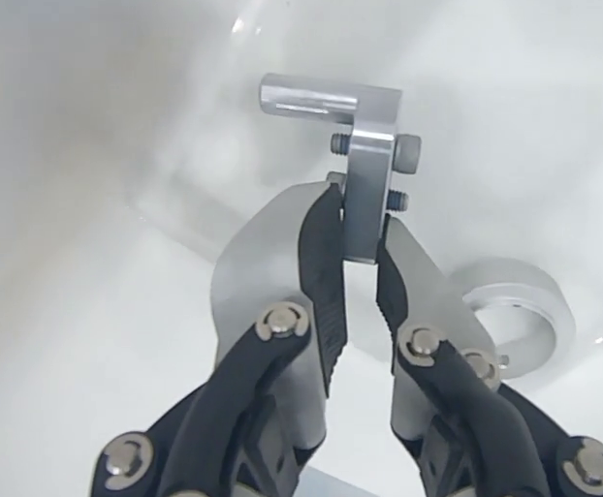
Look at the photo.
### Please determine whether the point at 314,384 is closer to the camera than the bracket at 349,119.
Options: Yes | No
Yes

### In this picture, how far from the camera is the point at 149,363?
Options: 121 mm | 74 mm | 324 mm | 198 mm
198 mm

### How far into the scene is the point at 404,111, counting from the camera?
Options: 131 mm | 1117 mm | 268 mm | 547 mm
131 mm

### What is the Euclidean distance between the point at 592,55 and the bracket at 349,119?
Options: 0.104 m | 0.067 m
0.067 m

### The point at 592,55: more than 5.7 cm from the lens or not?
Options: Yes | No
Yes

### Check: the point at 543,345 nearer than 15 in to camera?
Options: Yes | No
Yes

